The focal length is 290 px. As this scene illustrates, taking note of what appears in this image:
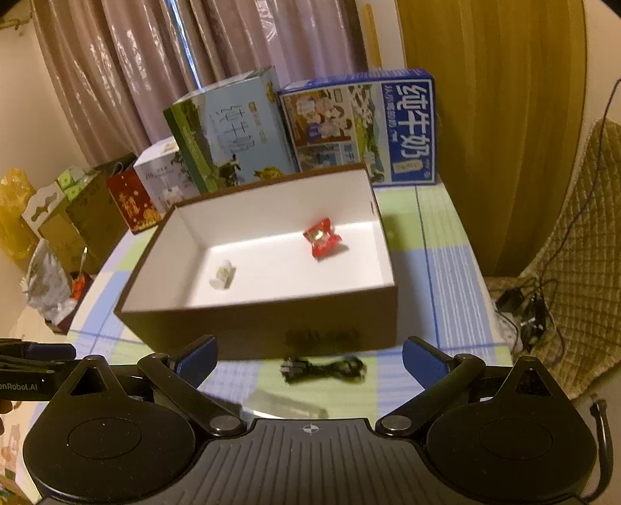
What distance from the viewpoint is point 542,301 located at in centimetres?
53.9

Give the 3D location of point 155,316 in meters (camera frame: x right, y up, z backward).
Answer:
(-0.178, -0.071, -0.298)

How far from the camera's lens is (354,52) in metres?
0.96

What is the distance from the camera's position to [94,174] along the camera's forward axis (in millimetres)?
1091

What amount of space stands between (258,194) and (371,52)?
71.9cm

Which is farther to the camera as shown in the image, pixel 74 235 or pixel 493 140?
pixel 74 235

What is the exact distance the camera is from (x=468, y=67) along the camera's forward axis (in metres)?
0.46

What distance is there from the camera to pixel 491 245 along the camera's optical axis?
2.547ft

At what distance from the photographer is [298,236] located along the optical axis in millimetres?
512

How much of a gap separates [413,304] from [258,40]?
115.4 cm

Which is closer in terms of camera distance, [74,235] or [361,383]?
[361,383]

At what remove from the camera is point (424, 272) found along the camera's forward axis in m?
0.40

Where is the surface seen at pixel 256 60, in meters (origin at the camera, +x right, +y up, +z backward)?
(-0.220, 0.798, -1.015)

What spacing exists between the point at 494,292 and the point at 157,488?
2.738ft

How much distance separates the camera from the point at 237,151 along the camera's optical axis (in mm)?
514

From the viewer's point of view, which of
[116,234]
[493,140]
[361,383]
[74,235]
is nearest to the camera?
[361,383]

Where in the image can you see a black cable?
(324, 369)

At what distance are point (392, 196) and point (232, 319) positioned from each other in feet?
1.29
